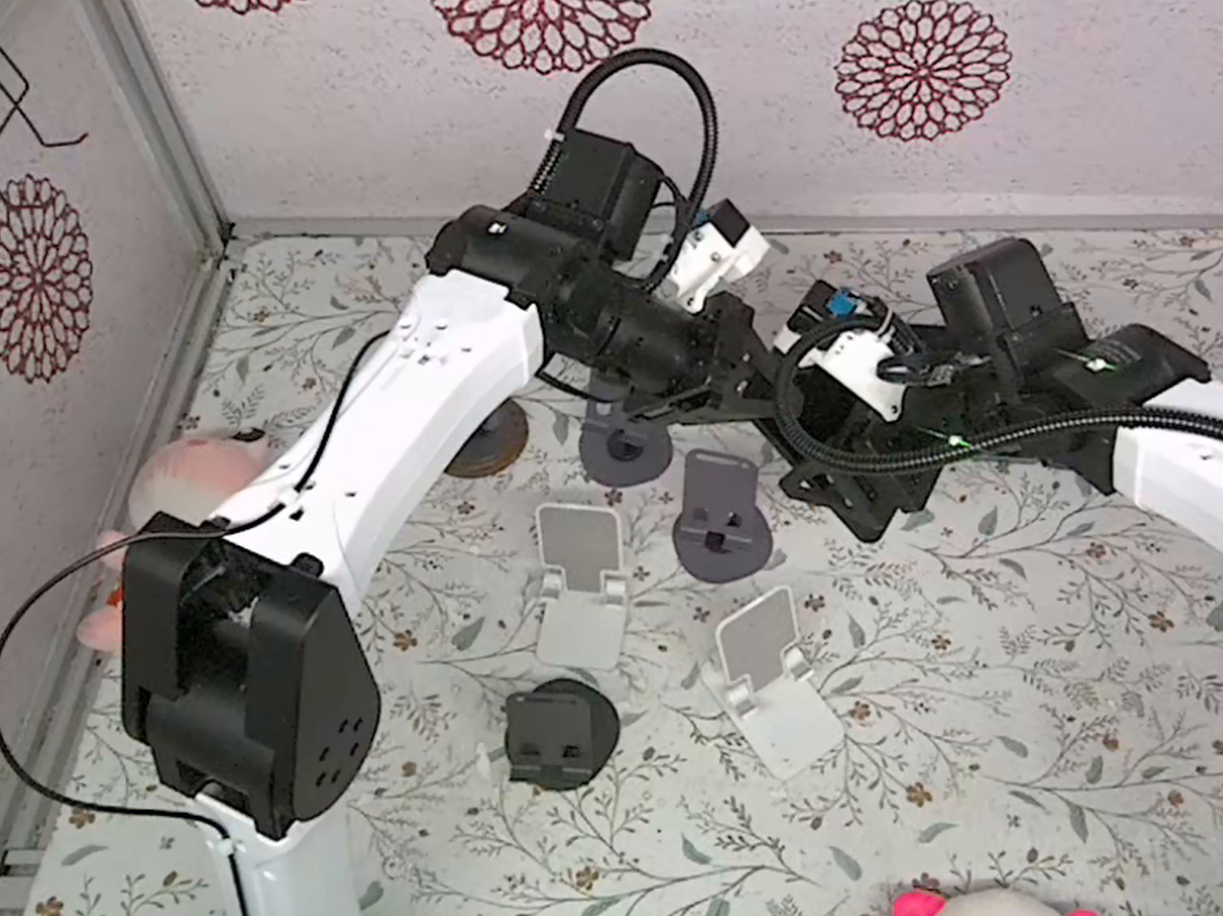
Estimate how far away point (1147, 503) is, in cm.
59.6
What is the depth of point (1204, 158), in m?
1.241
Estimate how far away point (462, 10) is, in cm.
108.7
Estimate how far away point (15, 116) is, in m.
0.869
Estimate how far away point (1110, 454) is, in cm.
59.8
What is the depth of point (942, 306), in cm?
70.2
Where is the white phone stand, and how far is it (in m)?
(775, 690), 0.899 m
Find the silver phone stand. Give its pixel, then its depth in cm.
(581, 551), 91.4 cm
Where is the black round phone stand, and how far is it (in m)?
(563, 738), 0.846 m
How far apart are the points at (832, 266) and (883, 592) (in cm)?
37.1
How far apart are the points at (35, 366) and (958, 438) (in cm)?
75.9
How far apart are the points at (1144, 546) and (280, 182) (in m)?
0.919
